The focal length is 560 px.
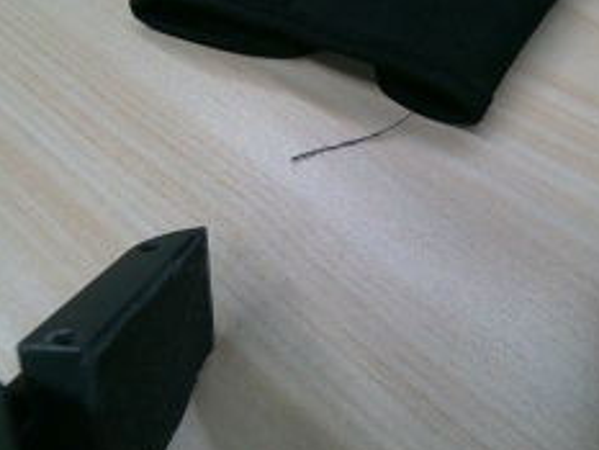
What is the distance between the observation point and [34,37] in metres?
0.151

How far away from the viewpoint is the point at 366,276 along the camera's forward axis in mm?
109

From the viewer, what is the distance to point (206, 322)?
0.098 m

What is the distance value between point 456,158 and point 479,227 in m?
0.018

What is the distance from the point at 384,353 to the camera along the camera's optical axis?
0.331ft

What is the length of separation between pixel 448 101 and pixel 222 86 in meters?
0.054

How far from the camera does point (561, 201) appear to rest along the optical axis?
111mm

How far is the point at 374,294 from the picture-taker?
0.350 ft

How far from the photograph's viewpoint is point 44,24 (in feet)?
0.501

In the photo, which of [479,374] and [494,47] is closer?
[479,374]

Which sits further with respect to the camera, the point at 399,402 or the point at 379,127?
the point at 379,127

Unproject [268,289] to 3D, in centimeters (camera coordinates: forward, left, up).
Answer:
(11.0, 0.6, -1.2)

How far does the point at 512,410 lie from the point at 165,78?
107 mm

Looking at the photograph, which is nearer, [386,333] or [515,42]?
[386,333]

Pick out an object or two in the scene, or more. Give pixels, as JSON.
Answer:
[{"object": "loose thread", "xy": [320, 150]}]

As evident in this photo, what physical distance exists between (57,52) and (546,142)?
121mm

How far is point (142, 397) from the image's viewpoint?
70mm

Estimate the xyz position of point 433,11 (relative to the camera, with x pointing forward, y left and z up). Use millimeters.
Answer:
(124, -31, 49)
